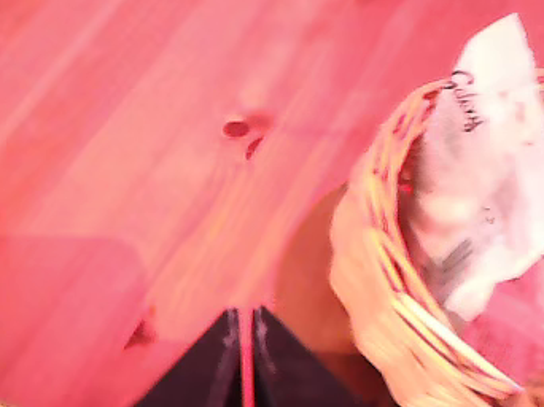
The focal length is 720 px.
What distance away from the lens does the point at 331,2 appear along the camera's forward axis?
51.5cm

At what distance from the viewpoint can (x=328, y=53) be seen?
49.9 cm

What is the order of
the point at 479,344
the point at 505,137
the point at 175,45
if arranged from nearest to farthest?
the point at 505,137, the point at 479,344, the point at 175,45

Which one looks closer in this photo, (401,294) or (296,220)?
(401,294)

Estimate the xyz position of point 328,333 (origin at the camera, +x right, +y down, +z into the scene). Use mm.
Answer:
(33, 76, 427)

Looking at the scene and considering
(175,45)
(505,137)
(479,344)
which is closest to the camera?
(505,137)

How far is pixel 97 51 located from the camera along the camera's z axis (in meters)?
0.485

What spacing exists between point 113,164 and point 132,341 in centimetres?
11.4

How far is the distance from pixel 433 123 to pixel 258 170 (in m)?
0.148

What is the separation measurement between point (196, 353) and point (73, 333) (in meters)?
0.324

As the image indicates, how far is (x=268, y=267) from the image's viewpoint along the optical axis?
439mm

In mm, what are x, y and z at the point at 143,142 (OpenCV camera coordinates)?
(-83, -40, 463)

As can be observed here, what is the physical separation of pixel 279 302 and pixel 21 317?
151 mm

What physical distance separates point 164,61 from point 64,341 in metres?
0.198

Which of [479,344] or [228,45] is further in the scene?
[228,45]

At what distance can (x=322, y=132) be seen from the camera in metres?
0.476

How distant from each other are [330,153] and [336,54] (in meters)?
0.076

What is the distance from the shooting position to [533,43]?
0.516m

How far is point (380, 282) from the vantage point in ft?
1.053

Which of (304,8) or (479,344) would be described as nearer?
(479,344)

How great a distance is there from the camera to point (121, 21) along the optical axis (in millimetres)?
495

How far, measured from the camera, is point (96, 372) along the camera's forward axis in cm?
40.7

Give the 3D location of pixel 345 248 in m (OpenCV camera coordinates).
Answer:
(0.037, 0.023, 0.364)
